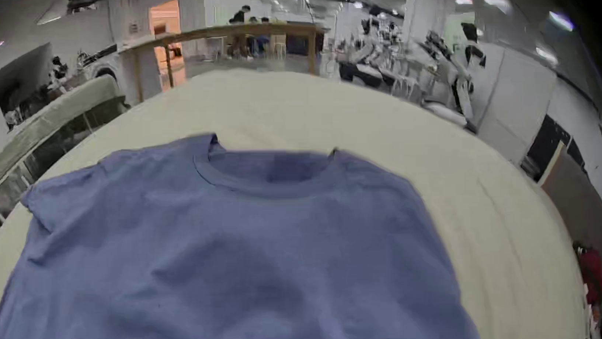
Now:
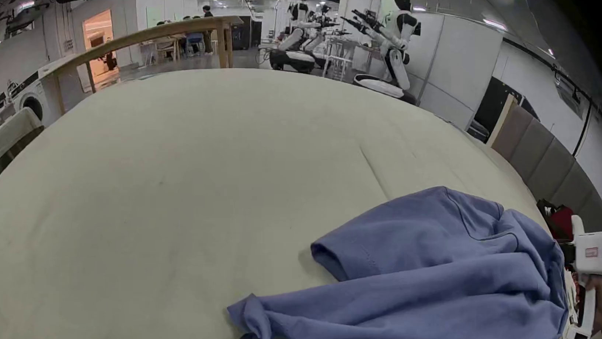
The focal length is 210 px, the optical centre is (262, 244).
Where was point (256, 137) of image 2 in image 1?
[436, 161]
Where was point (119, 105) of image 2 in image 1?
[270, 89]
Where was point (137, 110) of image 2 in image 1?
[308, 101]
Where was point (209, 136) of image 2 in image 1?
[409, 150]
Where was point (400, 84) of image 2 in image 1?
[464, 112]
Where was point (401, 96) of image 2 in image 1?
[465, 125]
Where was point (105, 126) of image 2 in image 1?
[283, 105]
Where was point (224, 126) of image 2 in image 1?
[411, 145]
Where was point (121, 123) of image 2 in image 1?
[304, 108]
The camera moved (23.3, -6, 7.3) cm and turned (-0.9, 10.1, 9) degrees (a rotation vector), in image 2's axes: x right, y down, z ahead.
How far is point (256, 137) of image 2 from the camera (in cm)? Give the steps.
Same point in image 1: (436, 161)
Lens distortion: too large to triangulate
Depth by eye ≈ 23.4 cm
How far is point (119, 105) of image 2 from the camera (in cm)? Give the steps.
Same point in image 1: (270, 89)
Lens distortion: too large to triangulate
Depth by eye ≈ 36.8 cm
